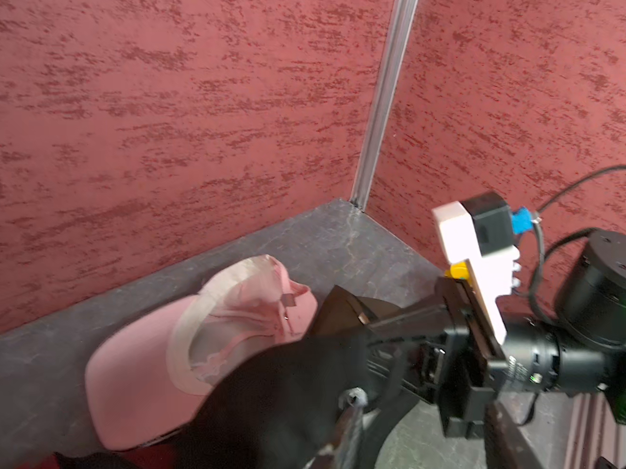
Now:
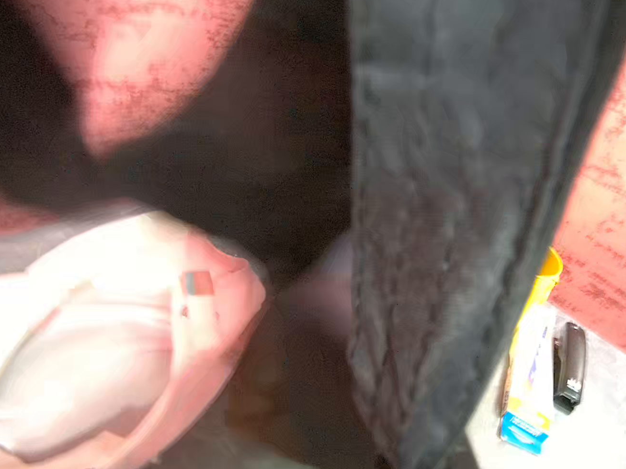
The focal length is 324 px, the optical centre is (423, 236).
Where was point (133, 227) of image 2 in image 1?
[243, 267]
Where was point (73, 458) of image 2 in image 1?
hidden
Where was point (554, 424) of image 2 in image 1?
hidden
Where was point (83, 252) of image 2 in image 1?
[220, 282]
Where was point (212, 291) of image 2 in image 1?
[295, 304]
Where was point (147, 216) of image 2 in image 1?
[250, 261]
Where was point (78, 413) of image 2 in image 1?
[230, 365]
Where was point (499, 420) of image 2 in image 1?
hidden
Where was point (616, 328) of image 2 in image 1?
hidden
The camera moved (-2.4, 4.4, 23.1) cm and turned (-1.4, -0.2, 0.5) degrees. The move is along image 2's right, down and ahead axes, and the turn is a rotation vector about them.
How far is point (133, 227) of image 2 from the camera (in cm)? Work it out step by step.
Same point in image 1: (243, 267)
Lens distortion: small
With the camera's turn undone = (243, 267) rotated by (1.4, 0.2, -0.5) degrees = (245, 261)
Parallax in x = 245 − 133 = 112 px
Pixels from centre = 245 − 423 = -178 px
Depth = (focal length × move right − pixels from centre × move ahead) / parallax = (324 × (-2.4) − (-178) × 23.1) / 112 = (-777.6 − (-4111.8)) / 112 = 3334.2 / 112 = 29.8 cm
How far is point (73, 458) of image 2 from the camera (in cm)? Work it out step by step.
Same point in image 1: hidden, so can't triangulate
Depth by eye ≈ 19.3 cm
